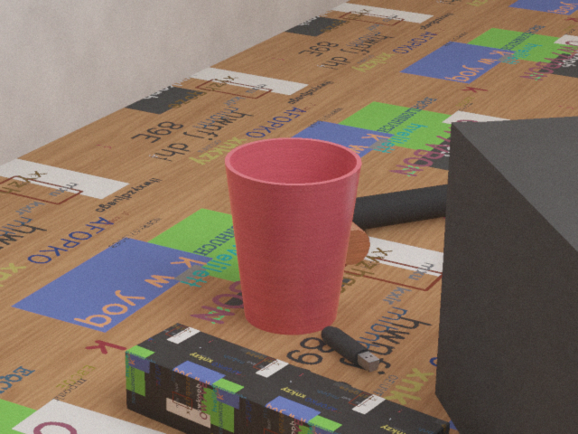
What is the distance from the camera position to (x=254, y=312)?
932mm

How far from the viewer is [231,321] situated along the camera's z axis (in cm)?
94.5

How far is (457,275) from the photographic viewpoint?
80.3 cm

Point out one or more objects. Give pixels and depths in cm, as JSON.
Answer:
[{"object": "plug", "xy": [349, 348], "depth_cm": 89.0}]

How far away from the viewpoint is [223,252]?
3.433 ft

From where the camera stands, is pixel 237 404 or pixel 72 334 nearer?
pixel 237 404

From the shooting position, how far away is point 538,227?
0.679m

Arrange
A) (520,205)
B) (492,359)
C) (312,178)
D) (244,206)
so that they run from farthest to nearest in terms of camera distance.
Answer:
(312,178)
(244,206)
(492,359)
(520,205)

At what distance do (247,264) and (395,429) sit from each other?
206mm

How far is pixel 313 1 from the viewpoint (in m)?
1.653

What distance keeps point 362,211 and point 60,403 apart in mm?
315

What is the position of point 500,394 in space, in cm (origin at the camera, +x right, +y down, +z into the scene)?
(10.9, 9.1, 74.6)

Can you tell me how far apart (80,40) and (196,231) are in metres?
0.273

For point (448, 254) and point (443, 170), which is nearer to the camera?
point (448, 254)

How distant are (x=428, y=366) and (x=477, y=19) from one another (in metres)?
0.844

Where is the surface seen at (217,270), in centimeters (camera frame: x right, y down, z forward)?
(-5.0, 3.8, 101.7)

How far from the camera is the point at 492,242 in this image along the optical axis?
743 millimetres

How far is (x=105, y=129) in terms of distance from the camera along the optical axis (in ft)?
4.235
